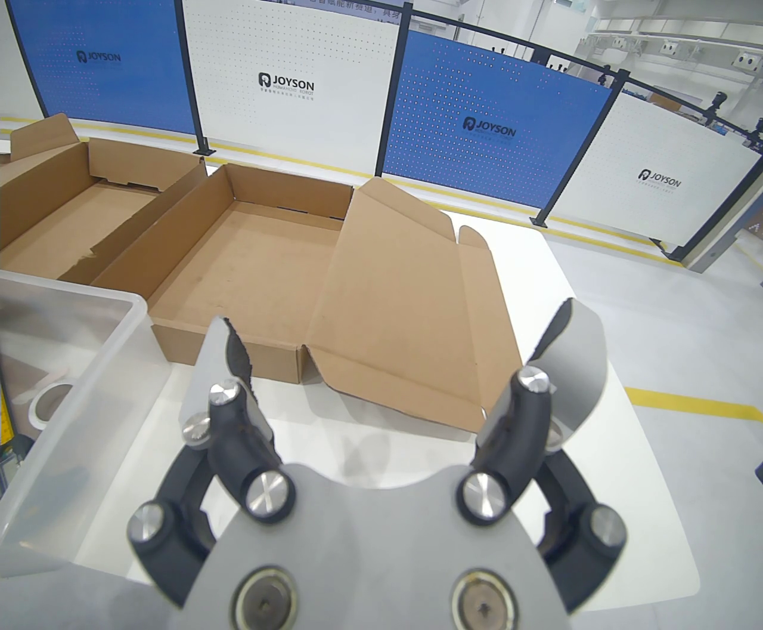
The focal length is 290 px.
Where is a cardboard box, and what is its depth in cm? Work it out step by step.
Position in the image: (398, 314)
Edge pixels: (139, 237), (510, 324)
Size in pixels = √((510 - 139)² + (324 - 237)²) = 381 px
Actual size ≈ 48.2 cm
Distance from the camera = focal length · actual size / size in pixels = 290 · 48.2 / 381 = 36.7 cm
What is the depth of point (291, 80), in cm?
193.2
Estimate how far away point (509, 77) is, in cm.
178.2
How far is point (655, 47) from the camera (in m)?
2.04
